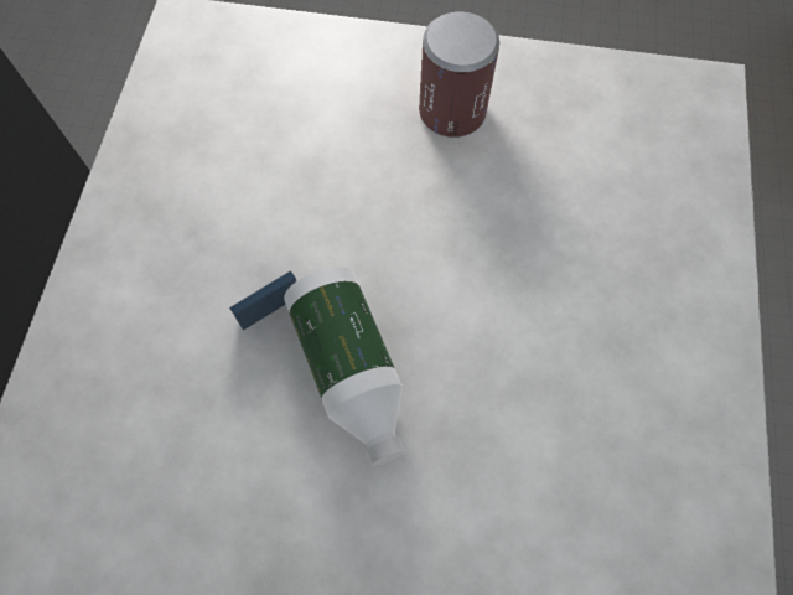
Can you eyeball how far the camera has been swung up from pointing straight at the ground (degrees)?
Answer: About 23 degrees.
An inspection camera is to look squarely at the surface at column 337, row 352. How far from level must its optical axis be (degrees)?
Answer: About 76 degrees.
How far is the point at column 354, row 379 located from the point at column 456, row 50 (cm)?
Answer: About 32.6cm.
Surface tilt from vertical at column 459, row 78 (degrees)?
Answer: About 0 degrees.
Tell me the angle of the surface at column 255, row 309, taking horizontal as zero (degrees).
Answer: About 89 degrees.
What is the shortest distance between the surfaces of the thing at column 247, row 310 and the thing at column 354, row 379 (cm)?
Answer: About 1.1cm.
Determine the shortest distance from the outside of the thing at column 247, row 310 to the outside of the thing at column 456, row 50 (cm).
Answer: About 22.9cm.
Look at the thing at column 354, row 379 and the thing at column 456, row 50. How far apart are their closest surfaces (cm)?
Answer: About 19.9cm.
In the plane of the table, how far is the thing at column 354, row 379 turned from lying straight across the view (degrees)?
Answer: About 68 degrees.
